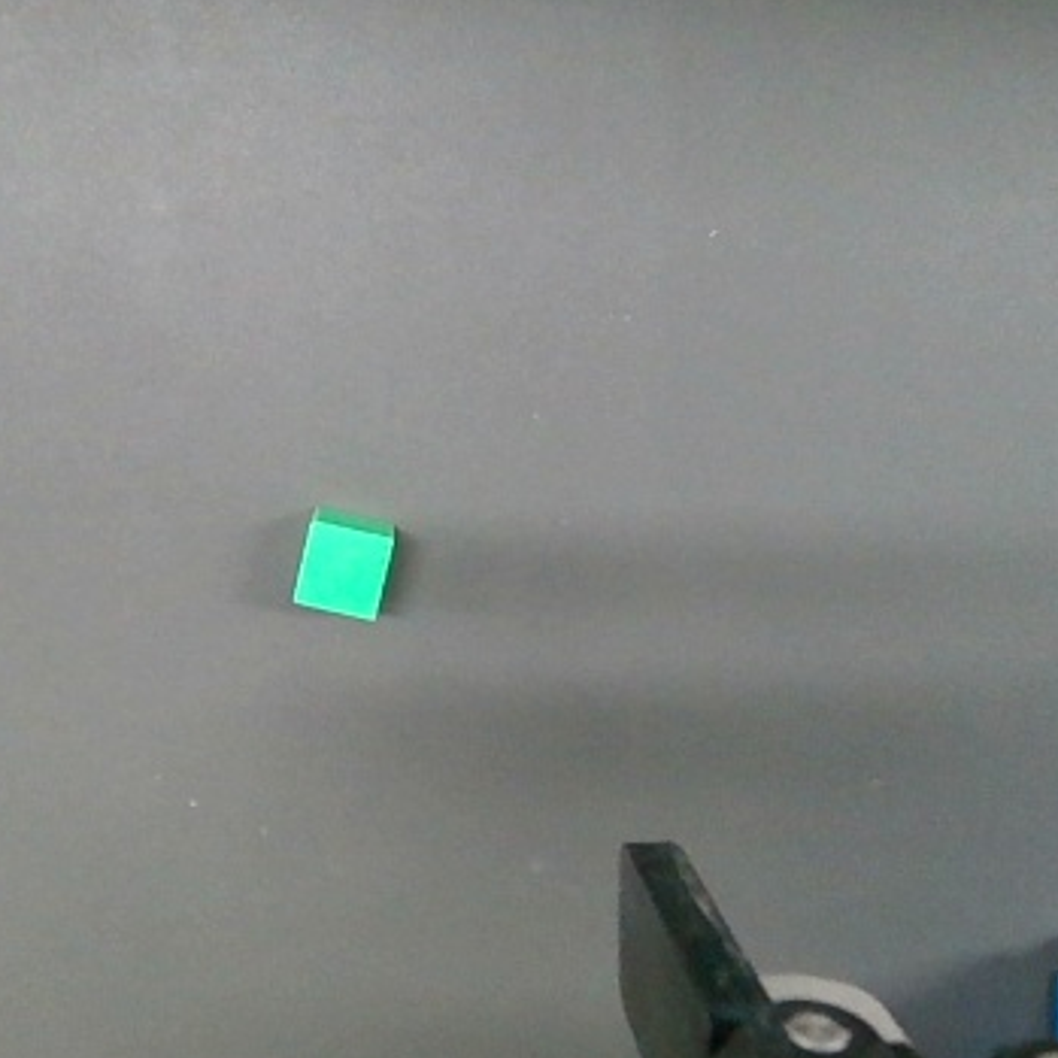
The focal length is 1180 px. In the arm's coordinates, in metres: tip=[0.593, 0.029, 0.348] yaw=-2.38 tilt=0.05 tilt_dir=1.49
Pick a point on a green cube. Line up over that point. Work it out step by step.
Green cube: at (347, 565)
Going straight down, the gripper lands at: (363, 528)
Gap right in the picture ~ -0.008 m
Gap up in the picture ~ -0.016 m
Picture right, in the arm's axes = (cos(yaw), sin(yaw)) = (cos(-2.38), sin(-2.38)) = (-0.724, -0.690)
Picture up, in the arm's axes = (-sin(yaw), cos(yaw)) = (0.690, -0.724)
Move = gap right * picture right + gap up * picture up = -0.008 * (-0.724, -0.690) + (-0.016) * (0.690, -0.724) = (-0.005, 0.017) m
New position = tip + move = (0.593, 0.029) + (-0.005, 0.017) = (0.588, 0.046) m
Distance to move = sqrt((-0.005)**2 + 0.017**2) = 0.018 m
Lined up already (within 0.02 m)? 0.018 < 0.02, so yes
